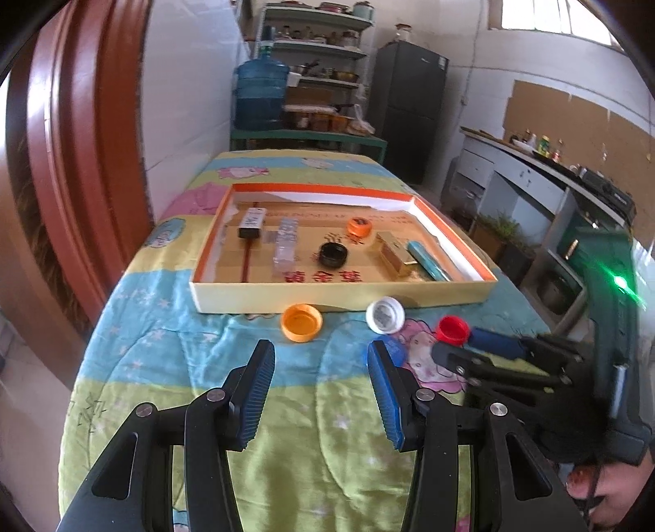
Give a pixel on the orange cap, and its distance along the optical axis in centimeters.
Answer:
(302, 321), 19.8 centimeters

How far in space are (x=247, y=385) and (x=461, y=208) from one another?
1.855 m

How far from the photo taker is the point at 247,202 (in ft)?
1.186

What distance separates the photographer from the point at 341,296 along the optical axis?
0.202 metres

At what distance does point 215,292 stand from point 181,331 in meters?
0.044

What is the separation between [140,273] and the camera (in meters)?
0.217

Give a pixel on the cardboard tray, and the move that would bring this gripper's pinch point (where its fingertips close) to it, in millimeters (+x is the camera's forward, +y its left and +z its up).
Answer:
(344, 293), offset (69, -17, 25)

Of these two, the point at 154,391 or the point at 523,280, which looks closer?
the point at 154,391

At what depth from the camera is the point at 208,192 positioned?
38.7cm

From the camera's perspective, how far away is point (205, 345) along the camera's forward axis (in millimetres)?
170

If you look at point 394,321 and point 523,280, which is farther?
point 523,280

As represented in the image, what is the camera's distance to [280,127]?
110.0 cm

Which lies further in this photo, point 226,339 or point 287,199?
point 287,199

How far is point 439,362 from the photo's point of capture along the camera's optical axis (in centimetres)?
16.8

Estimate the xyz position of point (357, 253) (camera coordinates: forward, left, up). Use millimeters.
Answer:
(284, -40, 31)

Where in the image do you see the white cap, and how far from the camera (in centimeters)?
[385,315], 20.5 centimeters

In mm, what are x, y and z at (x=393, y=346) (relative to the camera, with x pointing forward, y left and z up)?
(179, -52, -49)

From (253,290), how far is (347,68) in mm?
2717

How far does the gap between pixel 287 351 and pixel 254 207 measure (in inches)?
8.57

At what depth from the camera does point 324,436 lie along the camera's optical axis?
134mm
